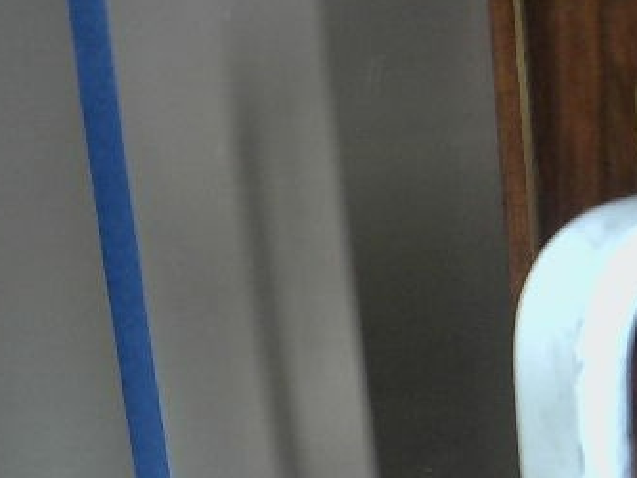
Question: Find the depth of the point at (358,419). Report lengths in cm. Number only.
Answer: 29.4

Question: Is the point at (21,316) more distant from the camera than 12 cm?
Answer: Yes

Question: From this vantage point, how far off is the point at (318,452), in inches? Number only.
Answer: 11.3

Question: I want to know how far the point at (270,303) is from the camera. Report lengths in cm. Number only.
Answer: 27.5

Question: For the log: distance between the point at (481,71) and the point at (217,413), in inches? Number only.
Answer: 5.5

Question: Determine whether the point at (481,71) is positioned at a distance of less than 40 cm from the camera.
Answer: Yes

